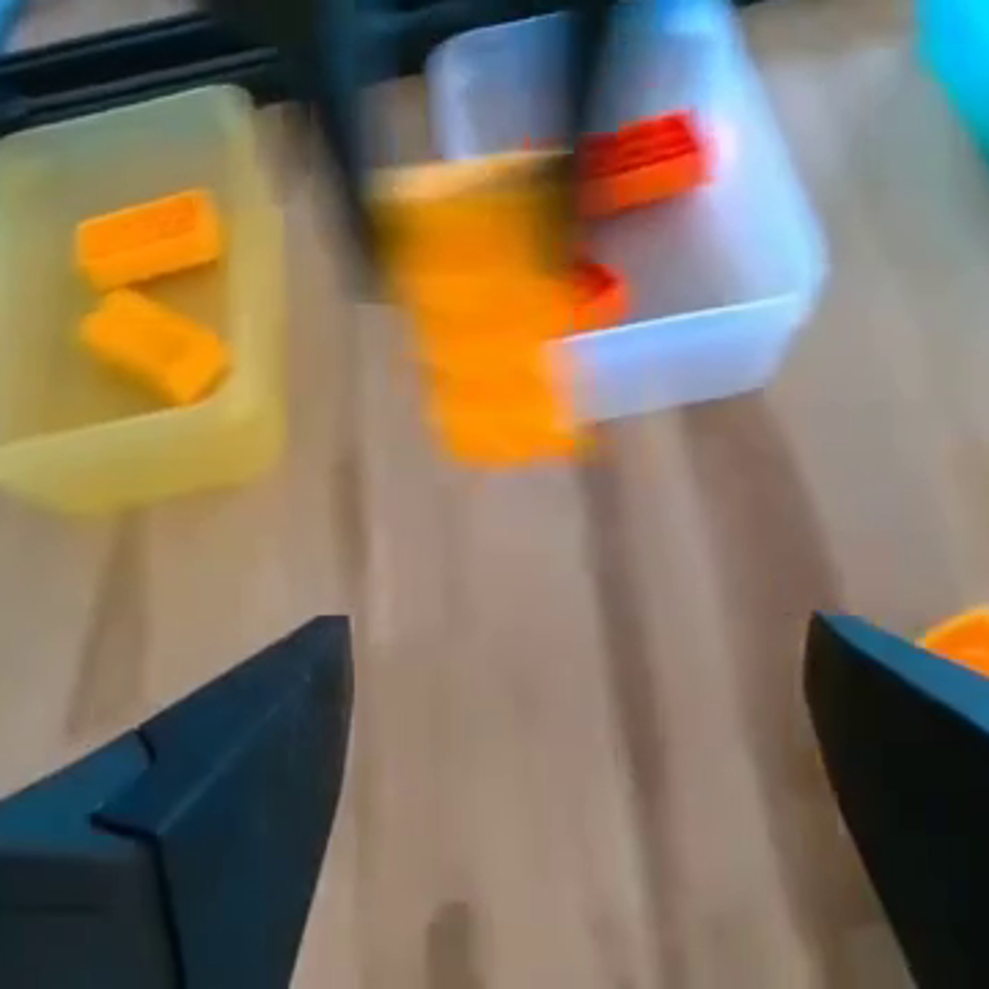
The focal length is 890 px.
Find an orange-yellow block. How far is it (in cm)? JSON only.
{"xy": [141, 333], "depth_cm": 40.7}
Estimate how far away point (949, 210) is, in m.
0.40
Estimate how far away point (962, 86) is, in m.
0.41
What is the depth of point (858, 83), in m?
0.44
